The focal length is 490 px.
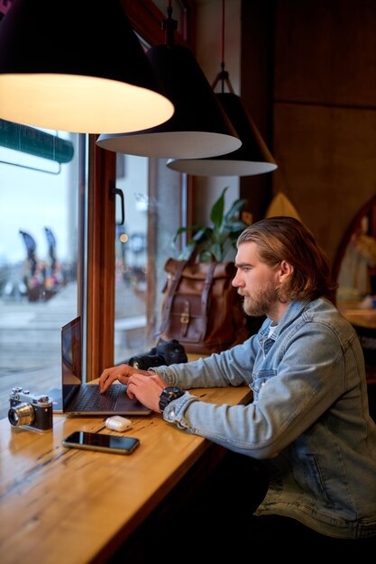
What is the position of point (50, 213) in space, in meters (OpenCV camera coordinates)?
(-0.57, -0.29, 2.01)

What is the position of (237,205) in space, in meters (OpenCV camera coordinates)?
(0.29, -0.44, 2.84)

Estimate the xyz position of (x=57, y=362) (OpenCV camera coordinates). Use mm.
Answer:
(-604, 373, 2248)

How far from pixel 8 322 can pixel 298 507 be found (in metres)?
1.39

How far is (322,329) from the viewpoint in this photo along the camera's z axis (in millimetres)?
1346

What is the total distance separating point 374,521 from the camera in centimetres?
130

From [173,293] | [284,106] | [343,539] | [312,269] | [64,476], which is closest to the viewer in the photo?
[64,476]

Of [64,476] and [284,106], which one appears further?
[284,106]

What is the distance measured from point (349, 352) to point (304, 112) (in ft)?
9.61

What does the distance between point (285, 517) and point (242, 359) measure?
23.6 inches

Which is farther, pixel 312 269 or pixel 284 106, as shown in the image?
pixel 284 106

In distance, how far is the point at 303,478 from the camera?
1377 millimetres

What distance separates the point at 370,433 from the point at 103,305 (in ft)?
4.15

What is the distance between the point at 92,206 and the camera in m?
2.15

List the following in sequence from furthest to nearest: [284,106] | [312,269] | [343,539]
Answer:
[284,106], [312,269], [343,539]

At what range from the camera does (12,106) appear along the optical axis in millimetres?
1247

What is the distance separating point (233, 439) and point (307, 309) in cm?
47

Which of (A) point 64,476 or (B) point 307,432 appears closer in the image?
(A) point 64,476

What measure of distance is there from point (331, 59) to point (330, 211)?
3.91 feet

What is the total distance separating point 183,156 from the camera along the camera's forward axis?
1741 millimetres

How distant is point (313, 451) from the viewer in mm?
1329

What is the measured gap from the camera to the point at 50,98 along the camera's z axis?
128 centimetres

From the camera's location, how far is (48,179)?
1.97m
